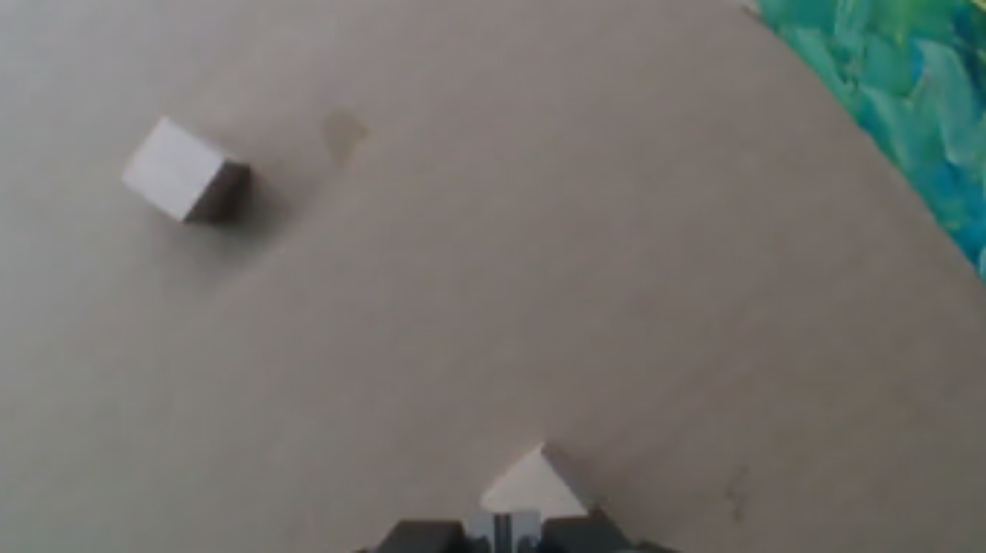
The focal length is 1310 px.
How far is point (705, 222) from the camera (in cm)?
33.5
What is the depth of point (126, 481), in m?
0.346
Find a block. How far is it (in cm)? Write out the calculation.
Position in the image: (184, 176)
Opposite edges: (141, 149), (235, 208)
Span in pixels = √((235 - 141)² + (208 - 149)²) = 111 px
Actual span ≈ 2.9 cm
Distance = focal length · actual span / span in pixels = 1310 · 2.9 / 111 = 34.2 cm
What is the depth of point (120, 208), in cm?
35.0
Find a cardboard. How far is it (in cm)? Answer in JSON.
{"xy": [82, 406], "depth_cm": 34.9}
